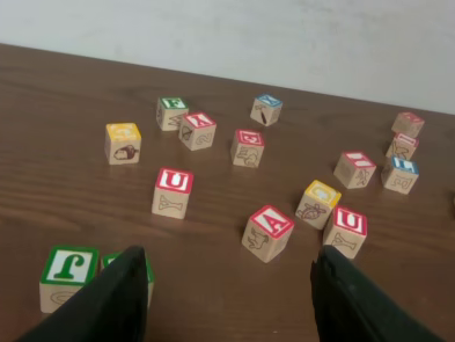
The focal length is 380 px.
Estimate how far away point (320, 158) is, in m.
0.48
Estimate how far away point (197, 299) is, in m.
0.27
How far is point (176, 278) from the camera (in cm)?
28.5
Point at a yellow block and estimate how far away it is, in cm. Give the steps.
Position in the image: (123, 143)
Edges: (123, 123), (123, 164)
Apparent span = 164 - 123 = 41 px
Actual span ≈ 4.1 cm
Distance from the camera = focal length × actual span / apparent span = 380 × 4.1 / 41 = 38.0 cm
